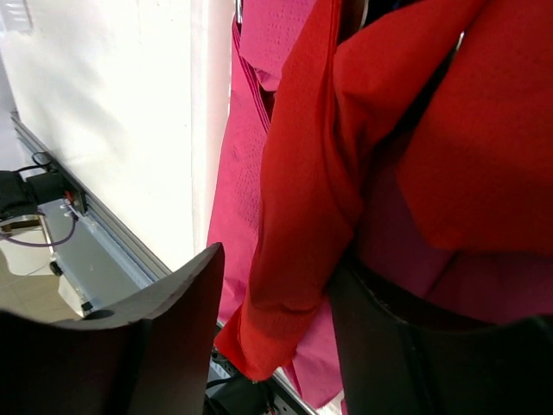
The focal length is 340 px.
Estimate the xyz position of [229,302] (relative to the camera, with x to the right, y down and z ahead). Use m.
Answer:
(-0.030, 0.057, 0.212)

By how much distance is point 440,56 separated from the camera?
0.277 feet

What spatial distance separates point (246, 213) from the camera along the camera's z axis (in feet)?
0.591

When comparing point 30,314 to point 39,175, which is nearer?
point 39,175

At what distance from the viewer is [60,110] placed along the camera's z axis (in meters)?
0.617

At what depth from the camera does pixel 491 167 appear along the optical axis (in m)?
0.080

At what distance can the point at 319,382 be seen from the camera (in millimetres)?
181

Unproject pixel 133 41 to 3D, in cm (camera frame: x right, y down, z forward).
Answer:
(-16.5, -19.5, 38.2)

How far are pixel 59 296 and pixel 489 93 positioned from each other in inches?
136.37

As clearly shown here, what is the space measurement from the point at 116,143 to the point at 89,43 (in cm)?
13.6

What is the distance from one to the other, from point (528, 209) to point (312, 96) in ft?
0.207

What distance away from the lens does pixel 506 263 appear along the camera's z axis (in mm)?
96

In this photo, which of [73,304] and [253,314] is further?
[73,304]

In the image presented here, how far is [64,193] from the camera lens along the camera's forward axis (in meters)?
0.731

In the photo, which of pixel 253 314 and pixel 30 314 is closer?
pixel 253 314

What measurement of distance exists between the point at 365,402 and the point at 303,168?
0.068 metres

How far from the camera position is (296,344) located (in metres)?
0.170
